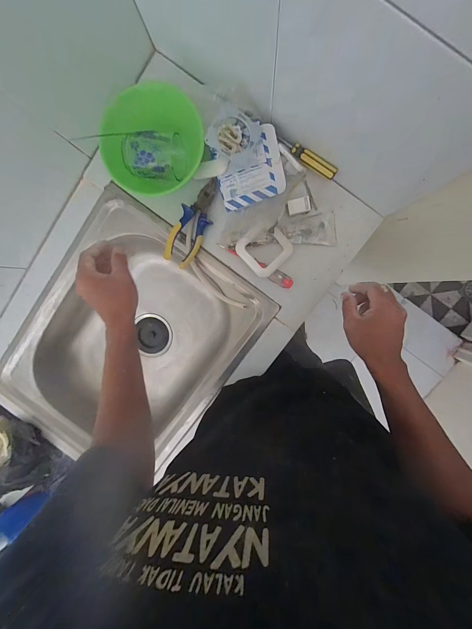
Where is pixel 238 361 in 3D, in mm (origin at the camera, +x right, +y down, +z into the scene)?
(5, 91, 515)

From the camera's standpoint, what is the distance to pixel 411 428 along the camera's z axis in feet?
1.166

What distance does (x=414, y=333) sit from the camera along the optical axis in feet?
4.237

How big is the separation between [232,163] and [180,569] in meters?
0.478

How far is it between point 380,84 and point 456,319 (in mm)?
1398

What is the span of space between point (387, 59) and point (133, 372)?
56.3cm

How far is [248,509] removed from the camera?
16.8cm

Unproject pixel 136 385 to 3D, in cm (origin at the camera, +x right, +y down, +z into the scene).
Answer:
(-15.4, 11.1, 40.8)

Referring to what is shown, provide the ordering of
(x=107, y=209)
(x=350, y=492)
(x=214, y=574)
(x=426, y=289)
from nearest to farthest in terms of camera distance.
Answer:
(x=214, y=574), (x=350, y=492), (x=107, y=209), (x=426, y=289)

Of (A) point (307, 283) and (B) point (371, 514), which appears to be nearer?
(B) point (371, 514)

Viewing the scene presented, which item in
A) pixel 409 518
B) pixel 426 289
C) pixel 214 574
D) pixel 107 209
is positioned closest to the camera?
pixel 214 574

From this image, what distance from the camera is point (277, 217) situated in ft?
1.502

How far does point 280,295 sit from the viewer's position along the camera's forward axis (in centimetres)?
49.1

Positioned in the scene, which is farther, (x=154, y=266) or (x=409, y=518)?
(x=154, y=266)

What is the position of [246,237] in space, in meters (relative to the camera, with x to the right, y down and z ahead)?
(0.018, -0.133, 0.454)

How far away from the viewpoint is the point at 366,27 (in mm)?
343

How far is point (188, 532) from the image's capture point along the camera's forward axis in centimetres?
15.4

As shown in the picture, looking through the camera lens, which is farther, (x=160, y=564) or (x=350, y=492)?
(x=350, y=492)

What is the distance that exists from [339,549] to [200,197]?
551mm

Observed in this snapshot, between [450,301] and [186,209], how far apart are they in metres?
1.460

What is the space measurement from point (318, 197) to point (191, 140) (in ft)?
0.802

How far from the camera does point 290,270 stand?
481 millimetres

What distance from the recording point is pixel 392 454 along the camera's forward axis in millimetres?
359
